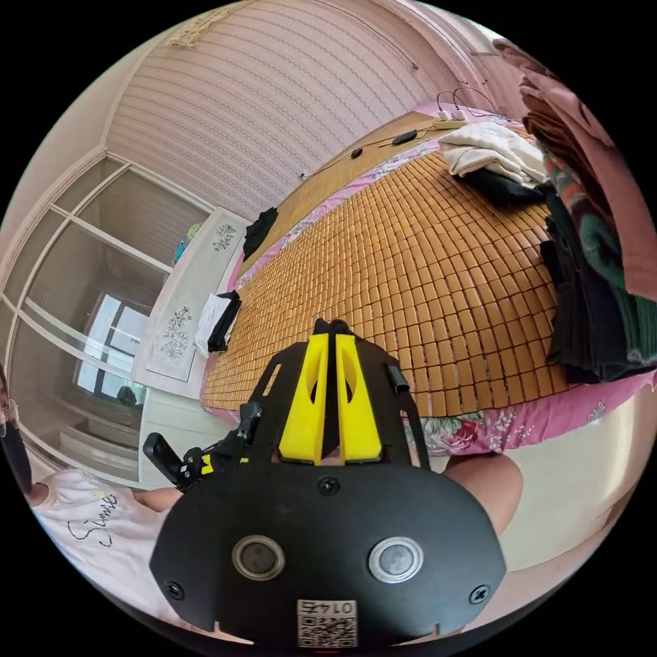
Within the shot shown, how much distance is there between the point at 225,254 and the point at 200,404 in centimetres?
149.6

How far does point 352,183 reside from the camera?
829 millimetres

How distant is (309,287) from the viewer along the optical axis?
0.696 m

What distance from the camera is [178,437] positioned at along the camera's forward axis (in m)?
1.206

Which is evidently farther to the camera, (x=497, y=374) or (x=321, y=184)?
(x=321, y=184)

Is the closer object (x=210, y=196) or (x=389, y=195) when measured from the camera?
(x=389, y=195)

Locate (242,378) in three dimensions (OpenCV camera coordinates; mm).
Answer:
(-393, 186, 805)

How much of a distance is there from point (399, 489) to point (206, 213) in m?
2.836

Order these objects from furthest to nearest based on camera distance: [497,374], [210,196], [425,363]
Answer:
1. [210,196]
2. [425,363]
3. [497,374]

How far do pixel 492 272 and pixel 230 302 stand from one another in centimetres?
121.9

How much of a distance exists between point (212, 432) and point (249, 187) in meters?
2.545

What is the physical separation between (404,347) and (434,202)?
1.423 feet

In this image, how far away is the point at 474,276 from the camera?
303 mm

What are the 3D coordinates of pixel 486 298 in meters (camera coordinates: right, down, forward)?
(0.286, -0.070, 0.276)

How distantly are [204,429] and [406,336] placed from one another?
1840 mm

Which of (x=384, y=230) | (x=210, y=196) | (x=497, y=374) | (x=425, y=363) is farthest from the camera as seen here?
(x=210, y=196)

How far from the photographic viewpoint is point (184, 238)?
5.662 feet

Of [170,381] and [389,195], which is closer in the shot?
[389,195]

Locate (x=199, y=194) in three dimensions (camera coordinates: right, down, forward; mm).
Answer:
(-1571, -1719, 1609)

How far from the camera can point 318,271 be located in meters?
0.694

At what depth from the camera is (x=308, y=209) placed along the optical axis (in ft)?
3.572

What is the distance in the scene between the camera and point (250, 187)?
1.653 meters

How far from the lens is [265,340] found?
2.518ft
